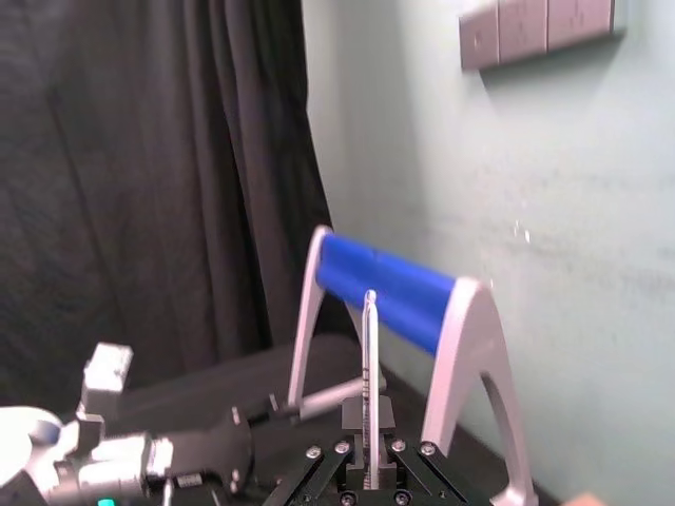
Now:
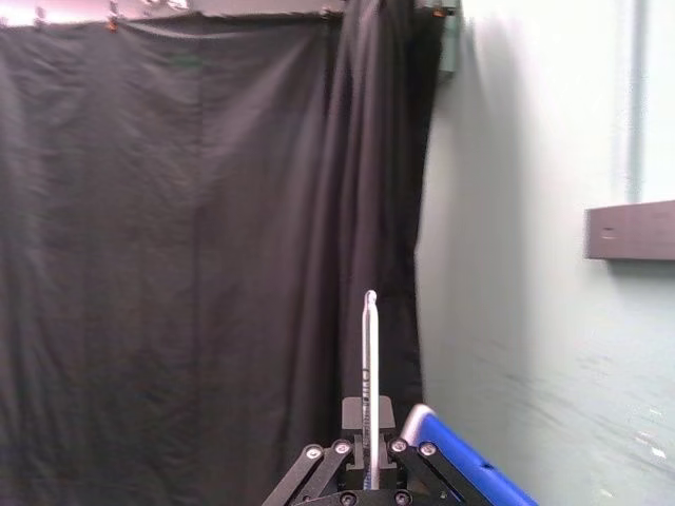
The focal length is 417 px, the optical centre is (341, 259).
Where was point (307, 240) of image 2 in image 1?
[188, 109]
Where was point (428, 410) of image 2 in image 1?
[327, 231]
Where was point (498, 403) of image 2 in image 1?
[402, 236]
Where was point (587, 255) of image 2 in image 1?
[462, 69]
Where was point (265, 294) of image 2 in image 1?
[157, 177]
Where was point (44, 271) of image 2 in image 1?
out of view
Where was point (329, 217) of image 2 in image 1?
[205, 77]
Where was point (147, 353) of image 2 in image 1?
[43, 264]
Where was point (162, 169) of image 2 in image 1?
out of view
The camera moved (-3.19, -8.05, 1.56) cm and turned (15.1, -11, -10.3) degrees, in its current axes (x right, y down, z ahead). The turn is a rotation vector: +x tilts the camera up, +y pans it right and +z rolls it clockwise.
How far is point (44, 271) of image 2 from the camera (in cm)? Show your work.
Same point in image 1: out of view, so can't triangulate
Depth ≈ 130.4 cm
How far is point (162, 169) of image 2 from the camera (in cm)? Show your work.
Same point in image 1: out of view, so can't triangulate
Depth ≈ 125.5 cm
